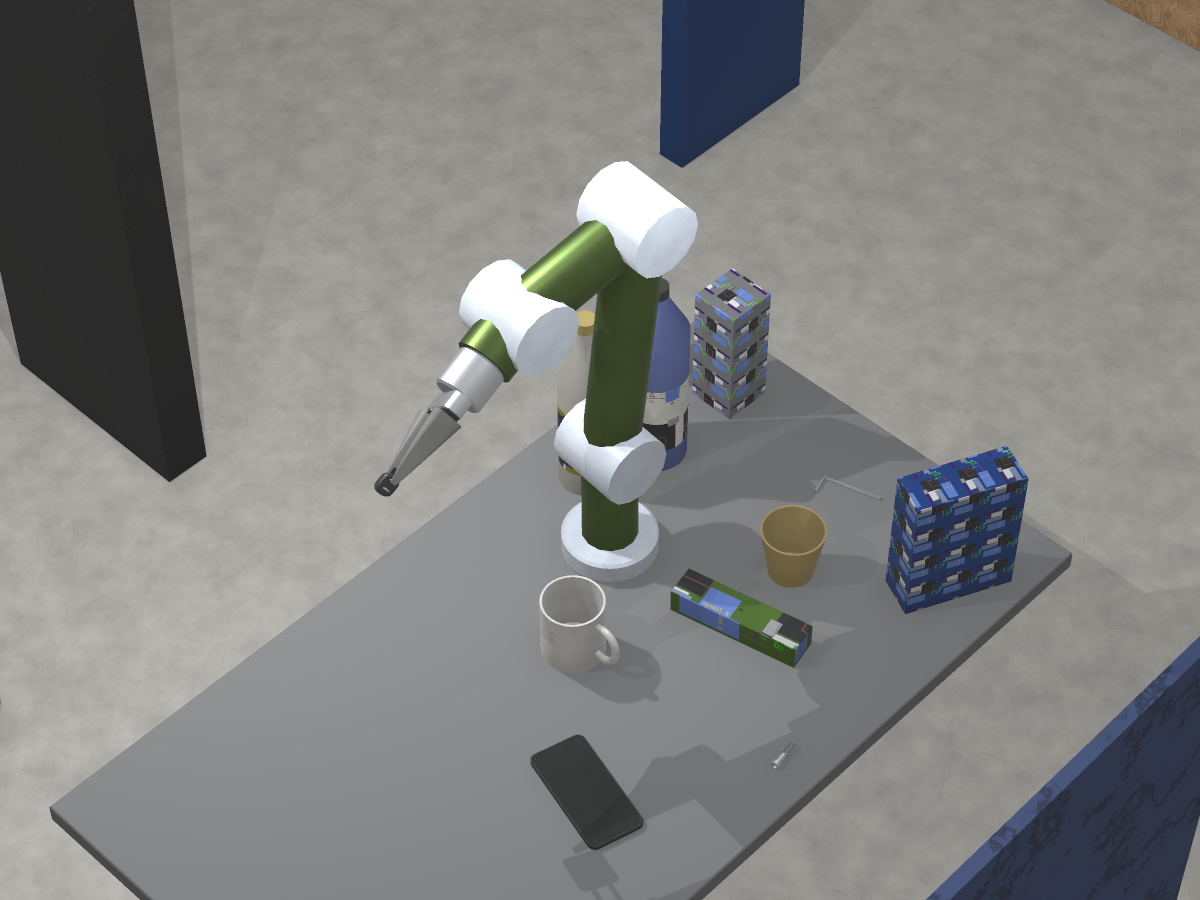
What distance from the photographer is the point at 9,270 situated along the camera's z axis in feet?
15.213

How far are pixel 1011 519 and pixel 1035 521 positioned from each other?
3.544 ft

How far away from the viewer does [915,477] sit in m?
3.477

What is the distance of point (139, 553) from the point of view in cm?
454.5

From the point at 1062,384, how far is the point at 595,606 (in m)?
1.538

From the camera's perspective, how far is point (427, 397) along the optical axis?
4783 millimetres

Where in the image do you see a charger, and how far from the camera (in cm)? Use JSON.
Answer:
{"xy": [385, 485], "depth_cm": 323.5}

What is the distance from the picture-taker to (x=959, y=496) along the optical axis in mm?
3456

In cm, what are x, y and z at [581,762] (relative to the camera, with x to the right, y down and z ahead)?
(-2.3, 38.8, 342.1)

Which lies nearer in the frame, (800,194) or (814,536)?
(814,536)

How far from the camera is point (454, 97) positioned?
5.323 meters

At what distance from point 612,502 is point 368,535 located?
1.101 m

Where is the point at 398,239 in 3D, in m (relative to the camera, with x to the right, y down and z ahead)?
(-0.370, -0.386, 5.053)

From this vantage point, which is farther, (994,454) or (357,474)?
(357,474)

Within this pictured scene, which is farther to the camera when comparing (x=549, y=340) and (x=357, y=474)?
(x=357, y=474)

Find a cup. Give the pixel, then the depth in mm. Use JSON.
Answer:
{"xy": [792, 544], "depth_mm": 3649}

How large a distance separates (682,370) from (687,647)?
369 millimetres

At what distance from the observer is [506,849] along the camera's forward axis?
3.344 meters

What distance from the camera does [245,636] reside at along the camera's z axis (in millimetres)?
4426
